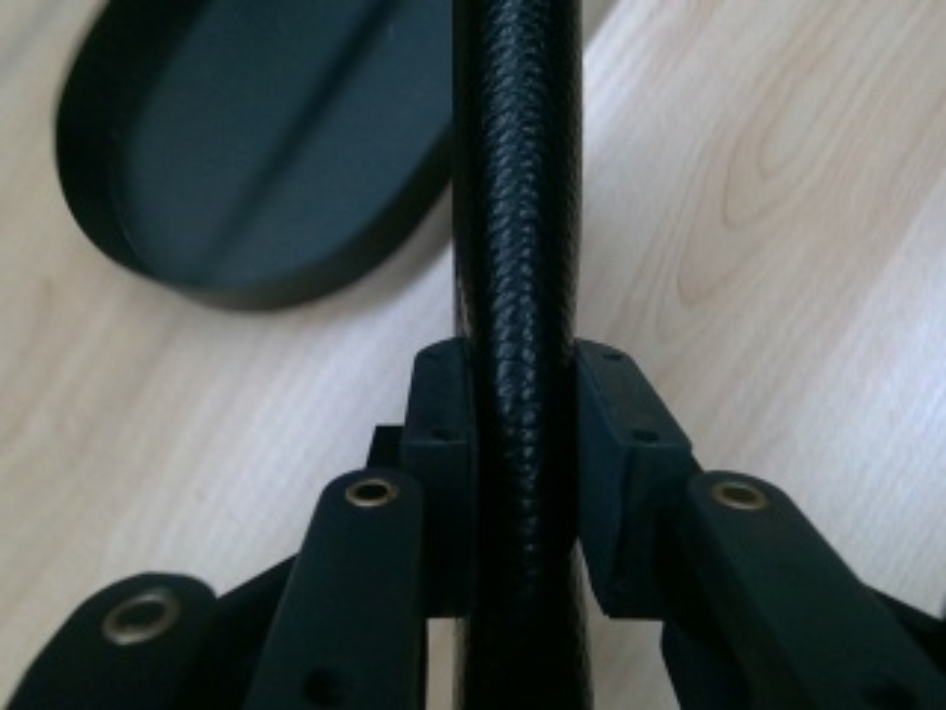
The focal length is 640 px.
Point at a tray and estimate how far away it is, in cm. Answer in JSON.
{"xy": [255, 146], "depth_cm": 25.7}
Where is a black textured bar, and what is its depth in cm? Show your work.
Pixel: (515, 223)
Opposite edges: (467, 355), (570, 354)
Size in pixels = sqrt((570 - 467)^2 + (355 - 354)^2) = 103 px
Actual size: about 1.6 cm
Distance = focal length * actual size / size in pixels = 640 * 1.6 / 103 = 9.9 cm
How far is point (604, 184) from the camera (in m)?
0.224
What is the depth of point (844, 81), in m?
0.215
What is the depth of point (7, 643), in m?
0.235
